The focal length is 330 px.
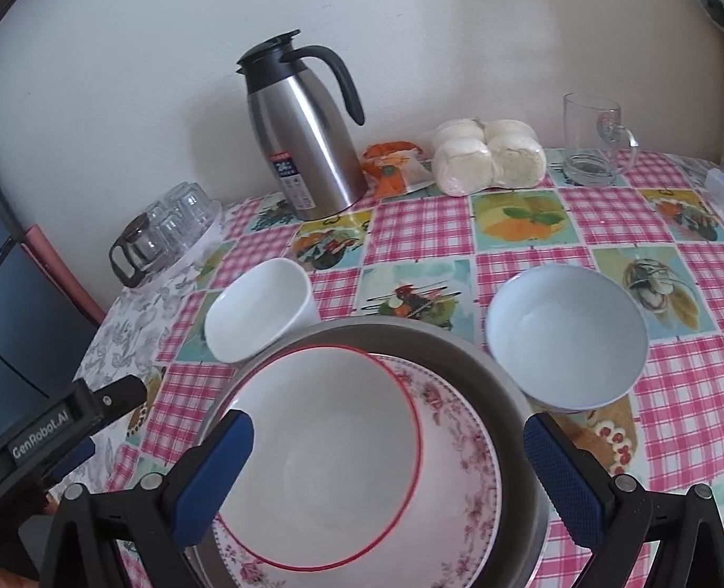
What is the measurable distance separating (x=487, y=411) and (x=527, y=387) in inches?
1.83

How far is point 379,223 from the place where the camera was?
409 millimetres

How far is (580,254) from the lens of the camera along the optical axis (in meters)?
0.27

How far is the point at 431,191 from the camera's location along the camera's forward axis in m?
0.42

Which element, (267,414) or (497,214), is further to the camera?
(497,214)

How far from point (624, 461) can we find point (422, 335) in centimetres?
17.1

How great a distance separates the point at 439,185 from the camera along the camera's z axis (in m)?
0.39

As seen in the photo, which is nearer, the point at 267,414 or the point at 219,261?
the point at 267,414

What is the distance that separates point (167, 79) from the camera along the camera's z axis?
468 millimetres

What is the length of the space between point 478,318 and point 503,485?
0.16 m

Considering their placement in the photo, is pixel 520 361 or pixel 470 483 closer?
pixel 470 483

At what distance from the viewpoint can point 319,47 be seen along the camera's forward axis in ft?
1.03

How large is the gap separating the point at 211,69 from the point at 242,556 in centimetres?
70.0

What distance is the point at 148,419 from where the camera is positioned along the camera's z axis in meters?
0.31

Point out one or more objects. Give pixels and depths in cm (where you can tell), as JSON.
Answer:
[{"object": "round metal pan", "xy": [506, 394], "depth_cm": 15.3}, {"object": "orange packet", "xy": [393, 167], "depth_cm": 41.8}, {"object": "white red-rimmed bowl", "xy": [327, 463], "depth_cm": 18.1}, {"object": "white squarish bowl", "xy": [261, 310], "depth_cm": 33.6}, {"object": "pale blue bowl", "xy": [567, 336], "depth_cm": 19.7}, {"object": "glass mug", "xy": [596, 141]}]

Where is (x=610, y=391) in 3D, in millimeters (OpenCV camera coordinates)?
(147, 56, 144)

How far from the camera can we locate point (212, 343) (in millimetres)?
266

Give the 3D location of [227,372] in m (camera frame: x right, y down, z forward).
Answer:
(-0.147, 0.082, 0.321)
